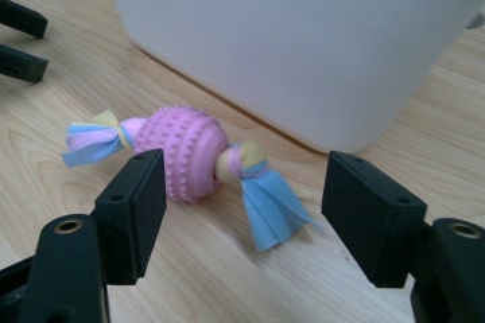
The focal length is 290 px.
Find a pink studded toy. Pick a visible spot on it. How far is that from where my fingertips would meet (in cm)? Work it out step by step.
Where the fingertips would meet: pixel (243, 178), depth ≈ 11.2 cm
Pink studded toy: pixel (205, 162), depth ≈ 15.6 cm
Ahead = object depth − fingertip depth = 15.6 − 11.2 = 4.4 cm
Right of the fingertips ≈ -1.7 cm
Down from the fingertips ≈ -0.6 cm
Straight-line distance = √(ahead² + right² + down²) = √(4.4² + (-1.7)² + (-0.6)²) = 4.8 cm
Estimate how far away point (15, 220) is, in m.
0.189
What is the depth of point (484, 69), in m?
0.255
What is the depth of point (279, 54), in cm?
16.2
